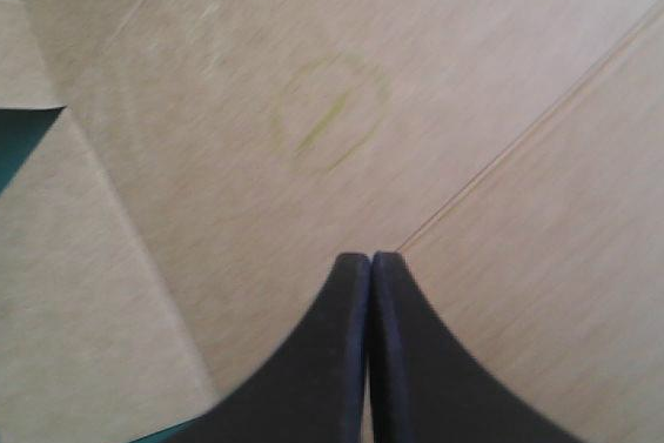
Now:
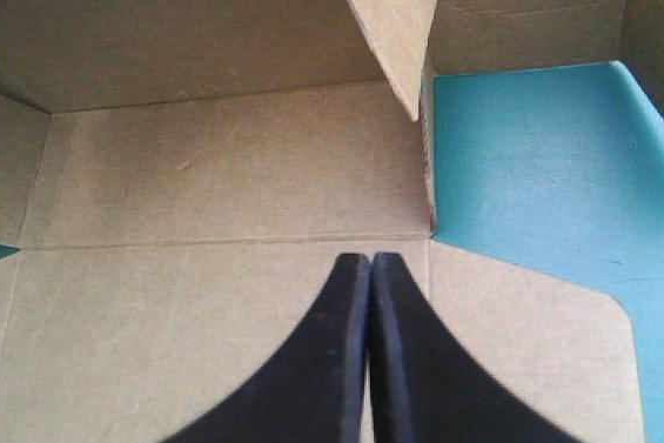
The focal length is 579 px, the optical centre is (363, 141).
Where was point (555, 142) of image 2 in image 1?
out of view
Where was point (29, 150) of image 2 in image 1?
out of view
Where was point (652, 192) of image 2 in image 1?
out of view
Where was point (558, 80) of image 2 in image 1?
out of view
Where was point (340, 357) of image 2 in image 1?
on the gripper
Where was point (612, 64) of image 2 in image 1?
out of view
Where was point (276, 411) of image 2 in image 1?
on the gripper
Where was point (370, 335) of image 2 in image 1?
on the gripper
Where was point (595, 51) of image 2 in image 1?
out of view
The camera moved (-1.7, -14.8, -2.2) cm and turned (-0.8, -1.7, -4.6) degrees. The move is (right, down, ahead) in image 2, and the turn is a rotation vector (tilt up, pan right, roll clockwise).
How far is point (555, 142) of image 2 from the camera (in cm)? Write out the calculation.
In image 1: out of view, so can't triangulate
Estimated depth ≈ 31.8 cm
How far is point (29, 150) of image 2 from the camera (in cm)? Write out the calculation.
In image 1: out of view, so can't triangulate
Estimated depth ≈ 40.2 cm
